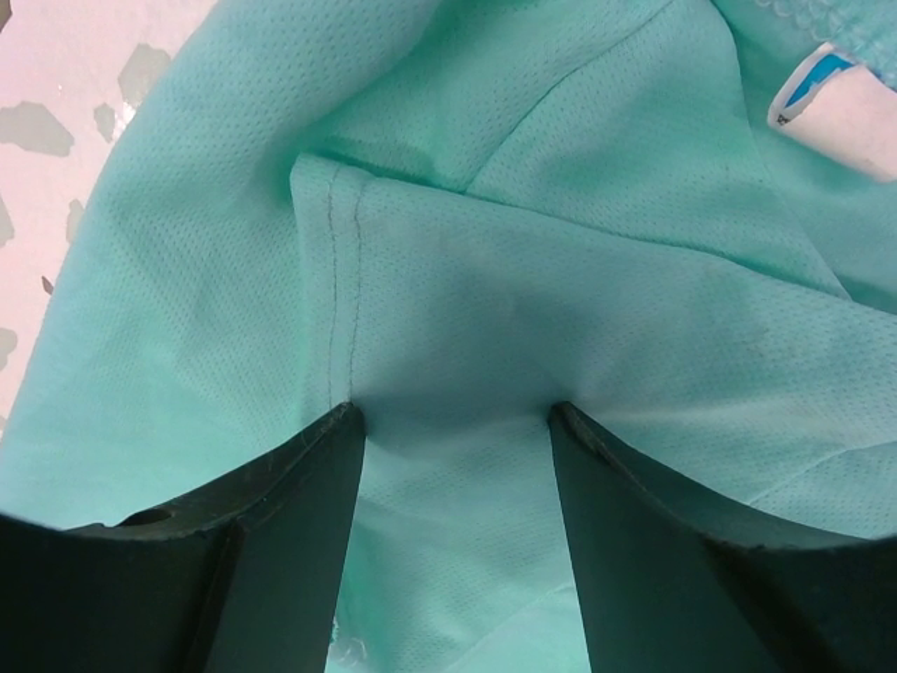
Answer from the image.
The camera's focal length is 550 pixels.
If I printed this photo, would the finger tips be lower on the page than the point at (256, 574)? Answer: No
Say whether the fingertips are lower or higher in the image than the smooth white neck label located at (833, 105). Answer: Lower
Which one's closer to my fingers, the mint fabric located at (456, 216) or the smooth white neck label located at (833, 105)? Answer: The mint fabric
